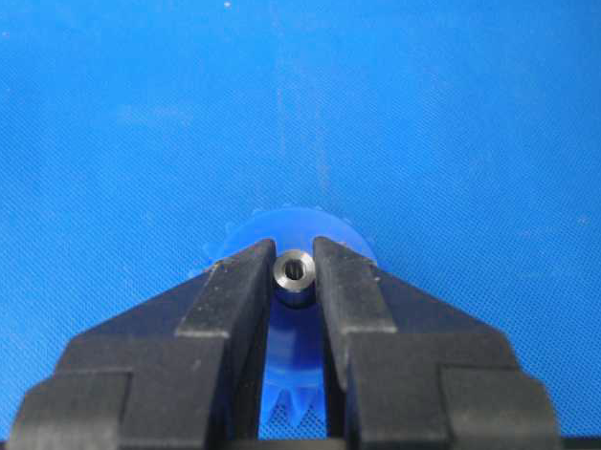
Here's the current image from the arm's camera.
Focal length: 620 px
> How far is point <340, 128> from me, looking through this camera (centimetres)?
24.3 cm
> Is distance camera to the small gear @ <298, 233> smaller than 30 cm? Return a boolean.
true
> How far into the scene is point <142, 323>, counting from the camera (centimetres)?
9.2 cm
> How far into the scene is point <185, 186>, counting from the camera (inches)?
9.0 in
